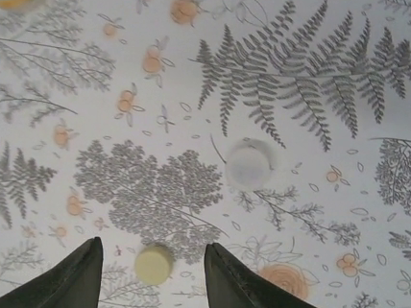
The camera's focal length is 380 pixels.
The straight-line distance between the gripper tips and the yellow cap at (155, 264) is 15 cm.
